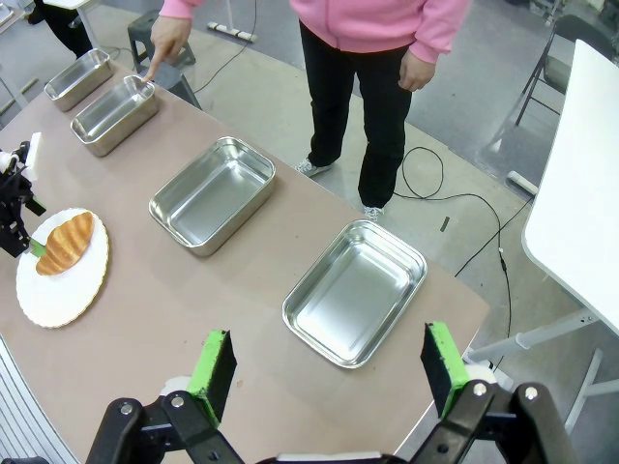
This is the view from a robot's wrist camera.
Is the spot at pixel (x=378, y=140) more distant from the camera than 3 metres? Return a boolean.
False
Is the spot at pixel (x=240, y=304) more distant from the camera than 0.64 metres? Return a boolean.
False
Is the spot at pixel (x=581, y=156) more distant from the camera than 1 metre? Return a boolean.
False
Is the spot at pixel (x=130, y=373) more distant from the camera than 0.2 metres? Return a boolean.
True
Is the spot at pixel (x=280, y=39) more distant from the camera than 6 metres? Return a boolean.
False
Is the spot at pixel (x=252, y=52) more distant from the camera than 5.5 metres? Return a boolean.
False
